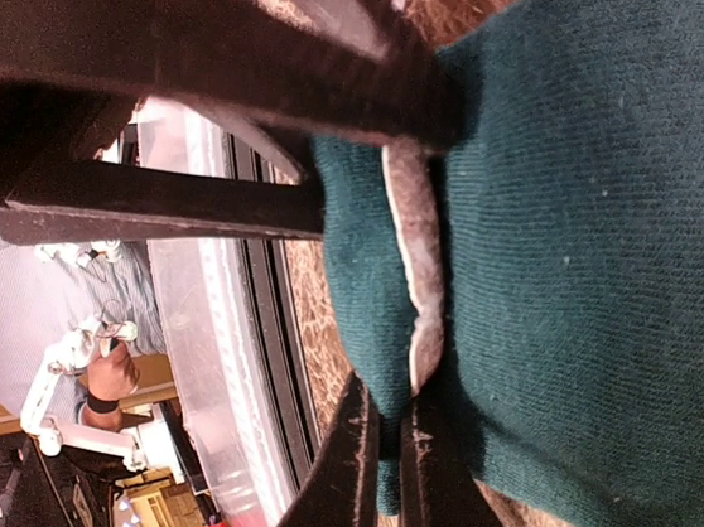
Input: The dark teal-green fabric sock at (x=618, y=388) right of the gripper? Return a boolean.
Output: True
